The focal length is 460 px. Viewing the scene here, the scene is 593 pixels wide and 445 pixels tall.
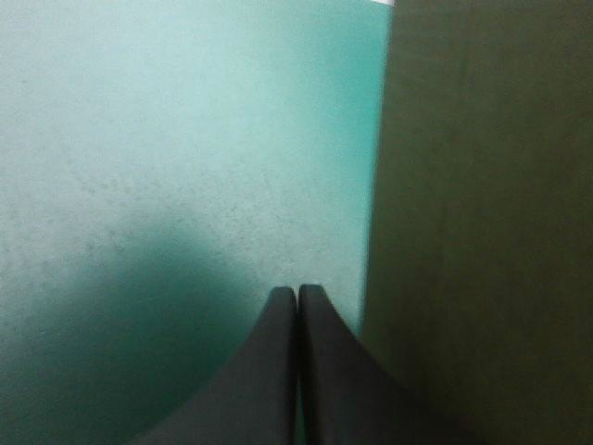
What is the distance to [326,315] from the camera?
9.8cm

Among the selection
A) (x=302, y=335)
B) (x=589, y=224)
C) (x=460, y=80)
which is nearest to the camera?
(x=589, y=224)

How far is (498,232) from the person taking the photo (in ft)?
0.198

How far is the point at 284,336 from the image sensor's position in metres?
0.091

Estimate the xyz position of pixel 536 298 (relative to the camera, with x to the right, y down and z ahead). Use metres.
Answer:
(0.029, 0.012, 0.054)

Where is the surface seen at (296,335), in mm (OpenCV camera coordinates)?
(1, 31, 103)

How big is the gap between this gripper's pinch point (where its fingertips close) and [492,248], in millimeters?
69

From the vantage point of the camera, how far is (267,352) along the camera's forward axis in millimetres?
84

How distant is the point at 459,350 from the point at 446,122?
3.4 cm

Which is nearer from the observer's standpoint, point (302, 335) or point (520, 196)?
point (520, 196)

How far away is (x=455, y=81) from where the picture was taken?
0.069 meters

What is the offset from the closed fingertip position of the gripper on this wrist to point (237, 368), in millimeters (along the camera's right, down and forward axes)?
(-11, -2, -41)

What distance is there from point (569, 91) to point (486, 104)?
0.013m

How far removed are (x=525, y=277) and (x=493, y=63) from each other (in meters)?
0.028

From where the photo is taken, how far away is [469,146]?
2.59 inches

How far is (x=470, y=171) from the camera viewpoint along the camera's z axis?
6.6 cm

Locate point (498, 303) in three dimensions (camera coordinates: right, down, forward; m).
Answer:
(0.027, 0.014, 0.060)

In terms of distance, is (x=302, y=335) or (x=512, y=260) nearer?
(x=512, y=260)

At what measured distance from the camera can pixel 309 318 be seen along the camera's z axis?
9.6cm

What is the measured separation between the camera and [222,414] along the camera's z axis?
6.5 centimetres

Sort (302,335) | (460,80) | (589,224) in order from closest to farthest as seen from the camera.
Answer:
1. (589,224)
2. (460,80)
3. (302,335)

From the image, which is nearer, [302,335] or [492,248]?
[492,248]

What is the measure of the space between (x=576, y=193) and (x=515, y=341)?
0.066 feet
